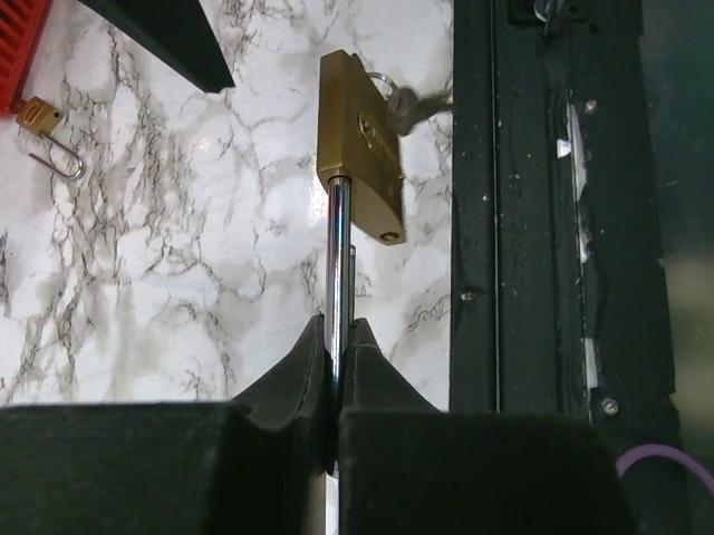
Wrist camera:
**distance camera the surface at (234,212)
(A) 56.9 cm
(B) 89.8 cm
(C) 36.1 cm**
(C) 36.1 cm

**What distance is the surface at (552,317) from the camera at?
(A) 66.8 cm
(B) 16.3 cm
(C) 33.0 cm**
(C) 33.0 cm

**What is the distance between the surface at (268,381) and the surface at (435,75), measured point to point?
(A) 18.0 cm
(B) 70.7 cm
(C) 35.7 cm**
(C) 35.7 cm

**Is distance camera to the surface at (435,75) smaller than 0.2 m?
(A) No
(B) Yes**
(A) No

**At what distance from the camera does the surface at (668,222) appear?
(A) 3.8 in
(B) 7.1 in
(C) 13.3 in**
(C) 13.3 in

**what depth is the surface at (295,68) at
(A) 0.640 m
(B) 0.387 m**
(B) 0.387 m

